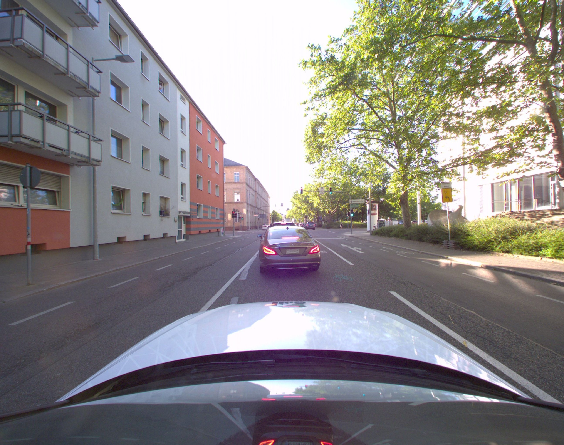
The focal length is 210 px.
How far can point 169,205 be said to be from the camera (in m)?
15.2

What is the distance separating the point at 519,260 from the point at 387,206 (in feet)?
142

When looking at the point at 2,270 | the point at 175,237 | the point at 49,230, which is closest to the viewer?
the point at 2,270

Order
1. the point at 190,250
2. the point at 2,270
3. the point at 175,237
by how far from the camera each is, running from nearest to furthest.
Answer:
the point at 2,270
the point at 190,250
the point at 175,237

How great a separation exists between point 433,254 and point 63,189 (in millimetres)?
15992

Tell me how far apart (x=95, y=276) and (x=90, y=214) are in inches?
152

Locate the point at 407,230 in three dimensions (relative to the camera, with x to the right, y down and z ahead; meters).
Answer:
(9.16, 0.69, 15.96)

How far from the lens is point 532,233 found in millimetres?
8526

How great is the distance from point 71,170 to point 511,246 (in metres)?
17.6

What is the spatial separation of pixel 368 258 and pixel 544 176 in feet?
22.0

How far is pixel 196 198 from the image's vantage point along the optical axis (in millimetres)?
19537

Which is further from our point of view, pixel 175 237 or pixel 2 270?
pixel 175 237

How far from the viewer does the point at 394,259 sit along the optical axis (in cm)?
872

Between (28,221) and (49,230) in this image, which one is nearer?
(28,221)

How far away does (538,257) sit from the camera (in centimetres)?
740

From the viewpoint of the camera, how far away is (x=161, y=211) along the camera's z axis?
1404 centimetres

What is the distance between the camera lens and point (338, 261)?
26.5ft

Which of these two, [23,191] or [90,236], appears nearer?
[23,191]

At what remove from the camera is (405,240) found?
15684mm

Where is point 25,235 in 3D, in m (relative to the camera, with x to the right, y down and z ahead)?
(-8.43, 0.45, 6.82)

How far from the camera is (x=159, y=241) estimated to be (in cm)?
1421

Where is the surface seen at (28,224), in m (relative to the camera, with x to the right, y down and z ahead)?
(-8.42, 0.11, 6.90)

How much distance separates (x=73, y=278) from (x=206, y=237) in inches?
627
